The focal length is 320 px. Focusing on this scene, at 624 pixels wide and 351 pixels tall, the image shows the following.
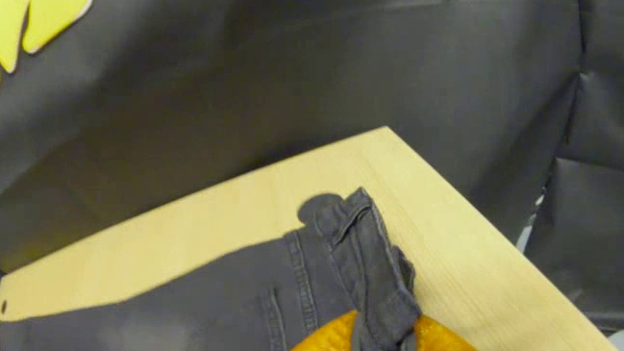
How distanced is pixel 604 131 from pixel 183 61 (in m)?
0.726

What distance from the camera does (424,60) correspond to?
1.377 feet

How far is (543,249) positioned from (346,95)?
65.4 centimetres

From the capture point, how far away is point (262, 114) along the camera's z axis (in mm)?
416

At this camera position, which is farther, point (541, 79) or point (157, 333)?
point (541, 79)

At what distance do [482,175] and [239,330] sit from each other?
528 mm

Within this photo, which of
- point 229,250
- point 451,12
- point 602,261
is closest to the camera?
point 229,250

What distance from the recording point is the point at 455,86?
44.4 centimetres

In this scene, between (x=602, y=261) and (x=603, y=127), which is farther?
(x=602, y=261)

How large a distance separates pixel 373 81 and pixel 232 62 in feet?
0.666

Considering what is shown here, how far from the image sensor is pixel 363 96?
0.433 metres

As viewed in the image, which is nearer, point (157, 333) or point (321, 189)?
point (157, 333)

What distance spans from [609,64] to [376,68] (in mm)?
434

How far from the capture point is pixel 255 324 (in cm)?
20.4

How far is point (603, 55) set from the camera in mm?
319

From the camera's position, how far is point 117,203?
41.7 centimetres

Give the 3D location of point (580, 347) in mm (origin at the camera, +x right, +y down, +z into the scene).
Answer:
(163, 127, 109)

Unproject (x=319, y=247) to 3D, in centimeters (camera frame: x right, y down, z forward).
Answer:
(0.5, 6.7, 24.8)

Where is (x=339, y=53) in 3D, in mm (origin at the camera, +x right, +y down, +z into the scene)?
(31, -192, 397)

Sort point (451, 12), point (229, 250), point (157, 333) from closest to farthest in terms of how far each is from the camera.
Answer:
1. point (157, 333)
2. point (229, 250)
3. point (451, 12)

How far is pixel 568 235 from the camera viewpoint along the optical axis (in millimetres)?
529

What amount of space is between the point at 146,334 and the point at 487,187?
625mm

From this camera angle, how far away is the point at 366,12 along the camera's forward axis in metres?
0.374
